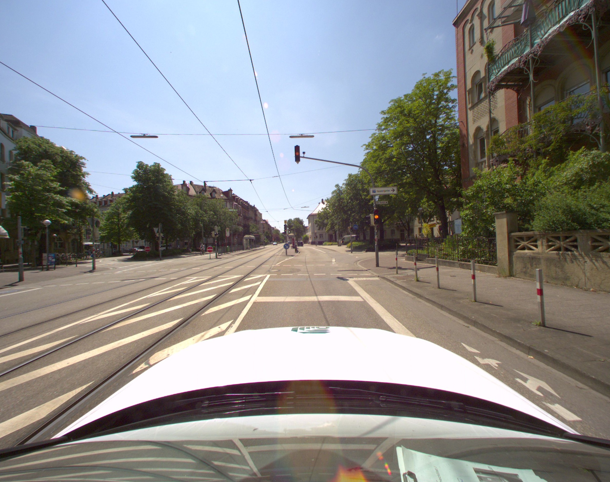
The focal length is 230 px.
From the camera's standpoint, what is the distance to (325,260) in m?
18.4

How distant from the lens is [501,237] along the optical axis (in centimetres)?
753

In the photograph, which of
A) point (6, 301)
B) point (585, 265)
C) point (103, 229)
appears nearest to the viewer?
point (585, 265)

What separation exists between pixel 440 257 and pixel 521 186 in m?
4.41

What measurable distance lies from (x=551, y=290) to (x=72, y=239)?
58.4 metres

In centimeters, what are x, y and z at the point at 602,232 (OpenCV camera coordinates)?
(656, -18, 511)

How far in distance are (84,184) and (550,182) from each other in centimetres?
4631

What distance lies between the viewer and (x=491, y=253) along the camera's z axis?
815cm

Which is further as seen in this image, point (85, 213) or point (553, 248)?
point (85, 213)

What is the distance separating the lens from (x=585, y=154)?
7.89m

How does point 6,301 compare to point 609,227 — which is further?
point 6,301

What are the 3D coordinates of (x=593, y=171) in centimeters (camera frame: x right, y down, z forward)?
(975, -232, 780)

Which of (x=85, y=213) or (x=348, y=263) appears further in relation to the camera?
(x=85, y=213)

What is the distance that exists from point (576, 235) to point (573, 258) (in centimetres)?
54

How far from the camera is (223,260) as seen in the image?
23556 millimetres

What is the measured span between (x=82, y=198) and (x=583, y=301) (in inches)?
1660

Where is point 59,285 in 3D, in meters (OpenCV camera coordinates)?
(-11.31, 2.03, 10.93)

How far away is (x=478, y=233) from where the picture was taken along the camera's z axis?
9040 mm

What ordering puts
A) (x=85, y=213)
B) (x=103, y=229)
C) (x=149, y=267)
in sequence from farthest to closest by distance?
(x=103, y=229)
(x=85, y=213)
(x=149, y=267)

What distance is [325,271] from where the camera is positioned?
11.6 m

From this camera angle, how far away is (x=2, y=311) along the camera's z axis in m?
6.09

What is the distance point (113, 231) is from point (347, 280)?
53.8m

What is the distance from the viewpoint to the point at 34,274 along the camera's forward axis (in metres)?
15.3
